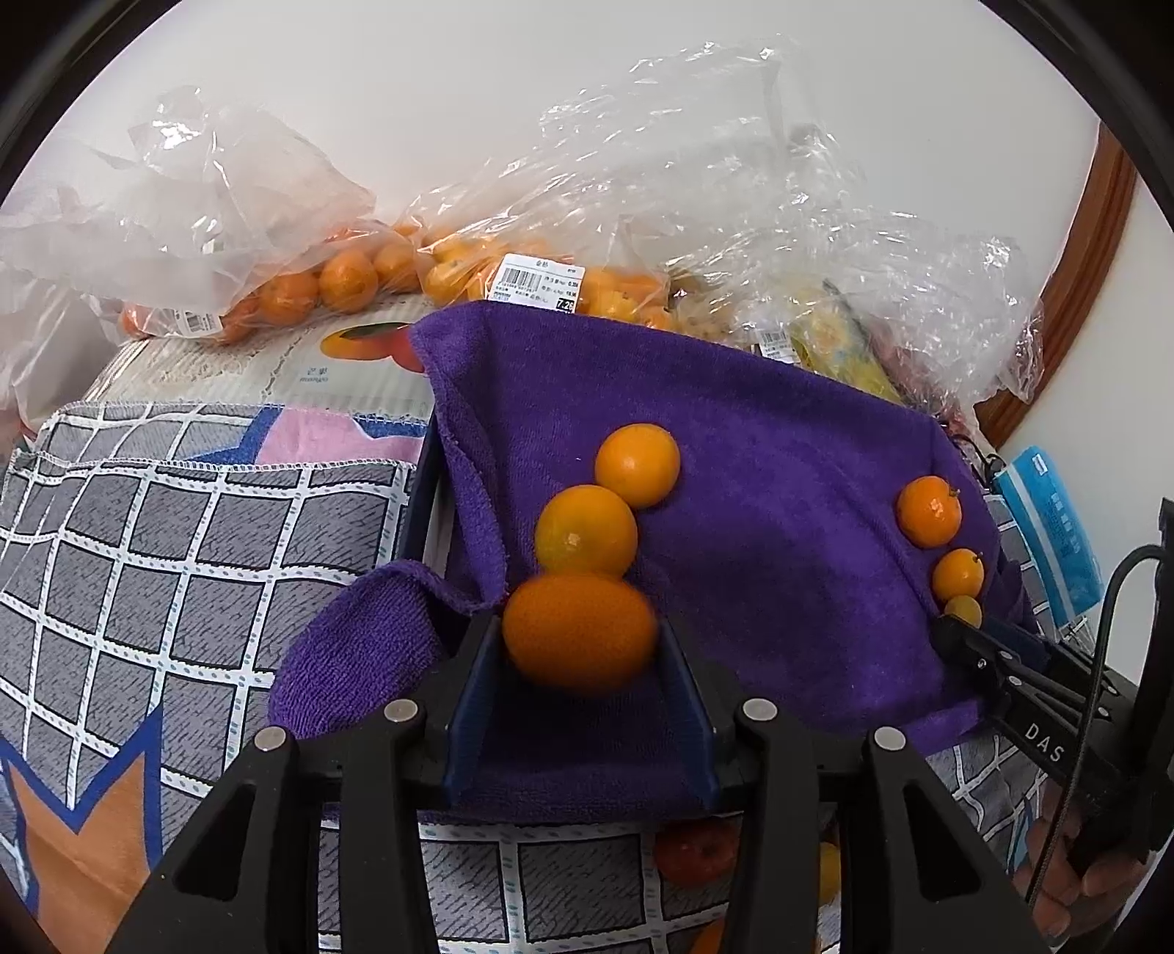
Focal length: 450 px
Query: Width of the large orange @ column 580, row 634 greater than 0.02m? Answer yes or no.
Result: Yes.
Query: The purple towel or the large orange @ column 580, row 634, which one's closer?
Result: large orange
